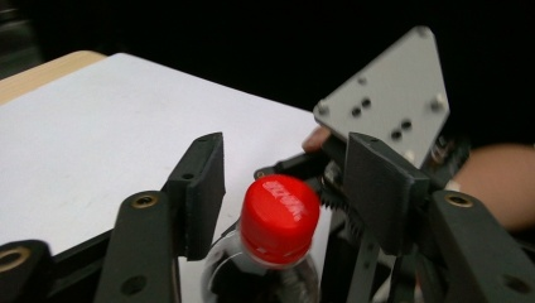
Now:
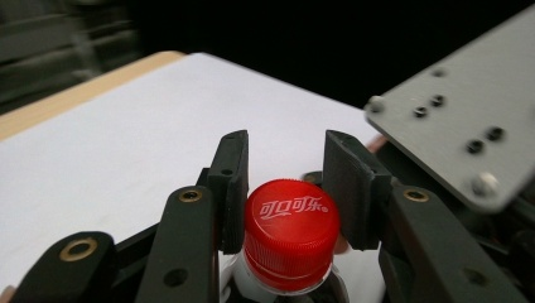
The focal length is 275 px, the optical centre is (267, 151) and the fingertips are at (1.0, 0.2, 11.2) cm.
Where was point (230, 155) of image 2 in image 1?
[196, 159]
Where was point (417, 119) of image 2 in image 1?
[353, 117]
